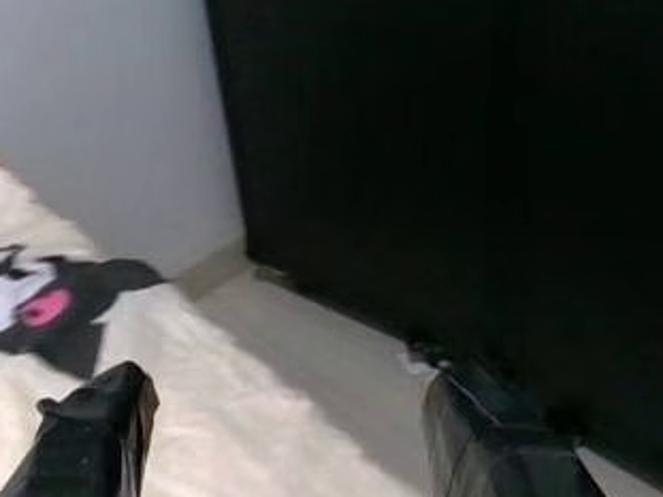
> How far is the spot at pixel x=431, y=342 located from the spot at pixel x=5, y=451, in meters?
The segment joining the spot at pixel x=431, y=342 and the spot at pixel x=5, y=451 has a length of 0.750 m.
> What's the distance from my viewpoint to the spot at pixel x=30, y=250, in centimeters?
Seen from the camera, the spot at pixel x=30, y=250 lies at a depth of 69.6 cm.
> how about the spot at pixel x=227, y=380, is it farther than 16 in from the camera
Yes.
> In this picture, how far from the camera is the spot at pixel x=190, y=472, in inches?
The distance from the camera to the spot at pixel x=190, y=472 is 19.5 in.
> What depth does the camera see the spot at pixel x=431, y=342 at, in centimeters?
From the lens, the spot at pixel x=431, y=342 is about 117.0 cm away.
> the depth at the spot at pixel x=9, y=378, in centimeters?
The range from the camera to the spot at pixel x=9, y=378 is 55.1 cm.
